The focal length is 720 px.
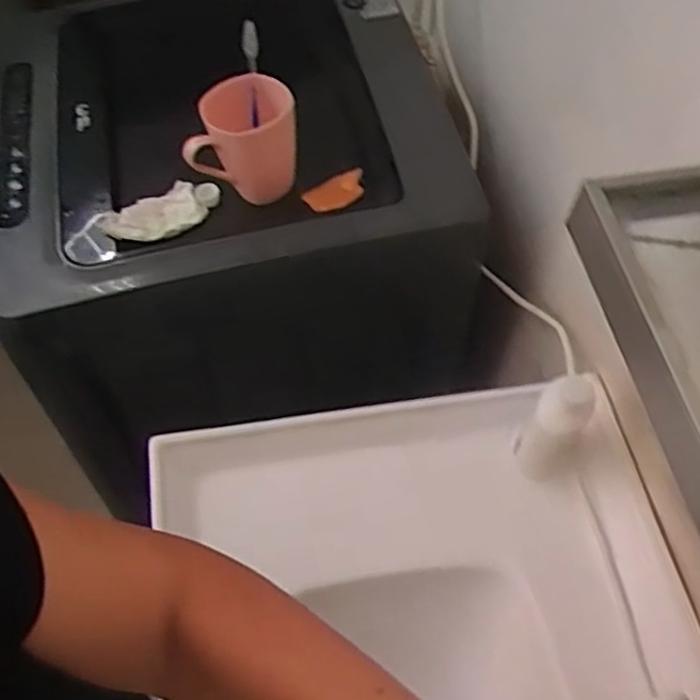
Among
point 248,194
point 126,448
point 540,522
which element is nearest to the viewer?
point 540,522

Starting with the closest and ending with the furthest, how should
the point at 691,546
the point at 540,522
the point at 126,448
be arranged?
the point at 691,546 < the point at 540,522 < the point at 126,448

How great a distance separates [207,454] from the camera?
69.7cm

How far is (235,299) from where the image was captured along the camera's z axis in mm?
772

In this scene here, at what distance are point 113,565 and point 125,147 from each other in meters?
1.113

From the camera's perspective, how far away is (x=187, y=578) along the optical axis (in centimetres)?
35.4

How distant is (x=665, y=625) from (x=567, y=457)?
16.8 cm

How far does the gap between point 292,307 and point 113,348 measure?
0.197 metres

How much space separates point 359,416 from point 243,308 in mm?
180

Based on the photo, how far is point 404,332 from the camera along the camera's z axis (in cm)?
87.1

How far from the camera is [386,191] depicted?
0.795m

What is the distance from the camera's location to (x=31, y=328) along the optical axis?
72.7cm

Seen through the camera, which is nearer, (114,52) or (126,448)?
(126,448)

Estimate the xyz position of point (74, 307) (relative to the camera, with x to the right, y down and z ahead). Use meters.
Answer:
(-0.274, -0.042, 0.716)

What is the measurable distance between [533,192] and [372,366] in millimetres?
312

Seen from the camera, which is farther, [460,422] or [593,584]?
[460,422]

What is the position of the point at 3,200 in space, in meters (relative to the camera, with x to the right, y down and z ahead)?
(-0.373, -0.162, 0.776)

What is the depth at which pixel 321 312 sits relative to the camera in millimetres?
817

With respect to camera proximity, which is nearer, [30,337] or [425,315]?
[30,337]

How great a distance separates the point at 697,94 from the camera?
2.111ft

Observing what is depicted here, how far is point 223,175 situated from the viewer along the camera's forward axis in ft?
2.425

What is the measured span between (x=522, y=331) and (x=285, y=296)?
311 mm

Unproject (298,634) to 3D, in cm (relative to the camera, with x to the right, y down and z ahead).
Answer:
(-2.6, 14.0, 35.5)
